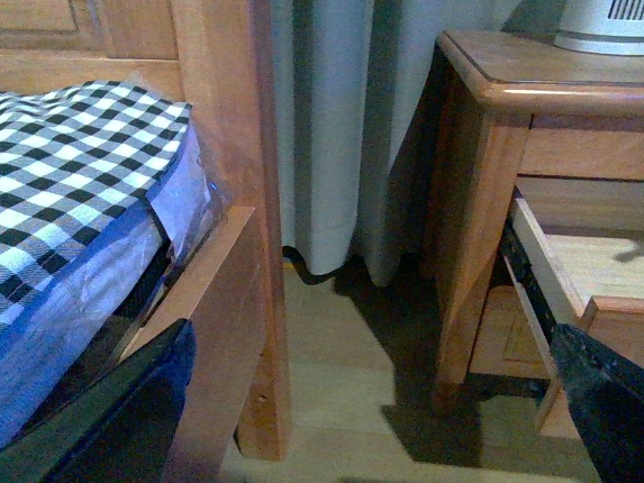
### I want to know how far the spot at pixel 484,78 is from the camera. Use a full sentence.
From the viewpoint of this photo, the spot at pixel 484,78 is 41.1 centimeters away.

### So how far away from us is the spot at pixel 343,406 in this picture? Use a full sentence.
From the viewpoint of this photo, the spot at pixel 343,406 is 69.1 centimeters away.

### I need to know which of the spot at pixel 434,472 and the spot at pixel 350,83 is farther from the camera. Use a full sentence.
Given the spot at pixel 434,472 and the spot at pixel 350,83, the farther one from the lens is the spot at pixel 350,83.

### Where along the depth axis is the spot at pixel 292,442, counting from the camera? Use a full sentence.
In this image, the depth of the spot at pixel 292,442 is roughly 64.3 centimeters.

